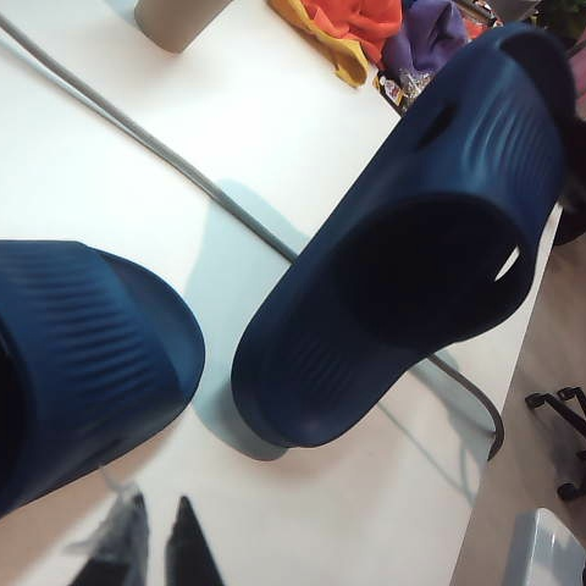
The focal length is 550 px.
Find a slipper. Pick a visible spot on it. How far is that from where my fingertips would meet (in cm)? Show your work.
Where the fingertips would meet: at (158, 516), depth ≈ 9.5 cm
Slipper: at (399, 280), depth ≈ 32.7 cm
Forward = object depth - fingertip depth = 32.7 - 9.5 = 23.2 cm
Right of the fingertips ≈ 11.9 cm
Down from the fingertips ≈ -4.6 cm
Distance = √(forward² + right² + down²) = √(23.2² + 11.9² + (-4.6)²) = 26.5 cm
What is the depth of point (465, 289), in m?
0.31
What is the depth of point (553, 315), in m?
2.81
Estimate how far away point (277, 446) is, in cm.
33.7
